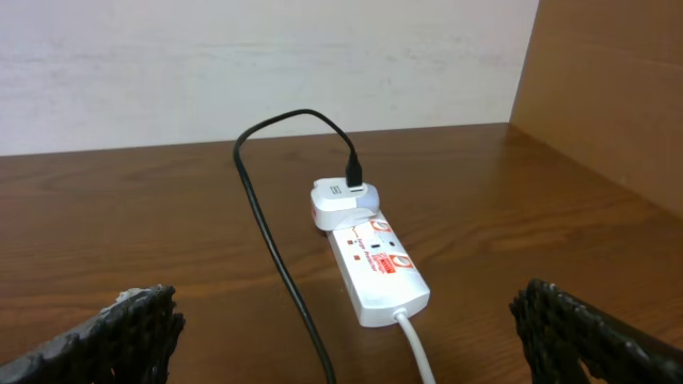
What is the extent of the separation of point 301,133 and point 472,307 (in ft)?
1.408

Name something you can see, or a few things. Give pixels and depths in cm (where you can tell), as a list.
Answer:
- wooden wall [608, 86]: 50.8 cm
- cable [264, 225]

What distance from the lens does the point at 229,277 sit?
0.327 meters

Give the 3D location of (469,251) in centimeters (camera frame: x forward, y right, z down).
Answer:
(36.9, 14.0, 6.5)

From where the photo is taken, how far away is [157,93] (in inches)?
21.09

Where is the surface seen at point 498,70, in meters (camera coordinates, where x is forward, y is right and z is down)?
(0.660, 0.308, -0.229)

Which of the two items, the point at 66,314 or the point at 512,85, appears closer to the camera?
the point at 66,314

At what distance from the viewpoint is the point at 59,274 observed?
32.7 cm

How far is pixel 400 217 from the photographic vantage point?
0.420m

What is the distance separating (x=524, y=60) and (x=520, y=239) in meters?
0.435

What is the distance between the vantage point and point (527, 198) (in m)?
0.464

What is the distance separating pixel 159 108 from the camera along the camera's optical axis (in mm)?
547

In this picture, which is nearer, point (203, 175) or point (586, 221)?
point (586, 221)

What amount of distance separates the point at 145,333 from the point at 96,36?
55.5 centimetres

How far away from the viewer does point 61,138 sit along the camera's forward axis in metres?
0.533

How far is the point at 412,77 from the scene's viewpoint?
625mm

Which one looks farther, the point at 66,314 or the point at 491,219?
the point at 491,219

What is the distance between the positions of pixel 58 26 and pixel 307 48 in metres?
0.342
